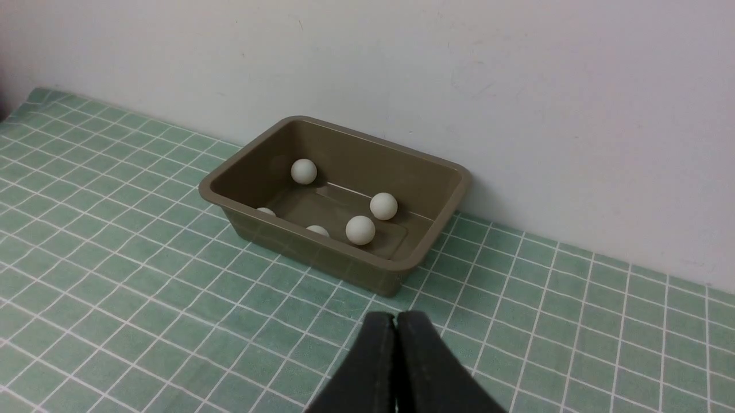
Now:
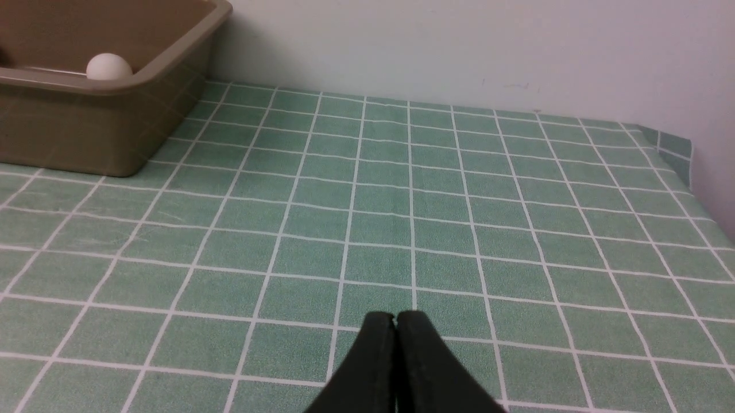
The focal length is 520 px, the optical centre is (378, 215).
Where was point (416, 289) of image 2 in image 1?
out of view
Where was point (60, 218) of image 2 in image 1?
[351, 324]
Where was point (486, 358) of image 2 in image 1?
out of view
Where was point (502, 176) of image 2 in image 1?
[652, 352]
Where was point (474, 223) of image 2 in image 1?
[614, 395]
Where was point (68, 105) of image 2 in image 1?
[369, 267]
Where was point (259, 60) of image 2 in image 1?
[482, 203]
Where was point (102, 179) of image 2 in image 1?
[374, 296]
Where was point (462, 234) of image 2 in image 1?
[602, 402]
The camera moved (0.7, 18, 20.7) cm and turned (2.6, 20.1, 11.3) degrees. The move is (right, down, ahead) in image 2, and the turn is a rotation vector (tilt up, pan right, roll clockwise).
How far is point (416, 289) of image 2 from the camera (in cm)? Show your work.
Same point in image 1: out of view, so can't triangulate
Depth ≈ 34.1 cm
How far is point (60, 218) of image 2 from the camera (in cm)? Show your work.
Same point in image 1: (351, 324)
Lens distortion: small
Without the rotation = (351, 324) rotated by (-2.6, -20.1, -11.3) degrees = (184, 381)
Shift in y = 381 − 218 = 163 px
Pixels from centre = 381 − 215 = 166 px
Depth = (focal length × move down − pixels from centre × move ahead) ÷ shift = (520 × 18 − 166 × 20.7) ÷ 163 = (9360 − 3436.2) ÷ 163 = 5923.8 ÷ 163 = 36.3 cm
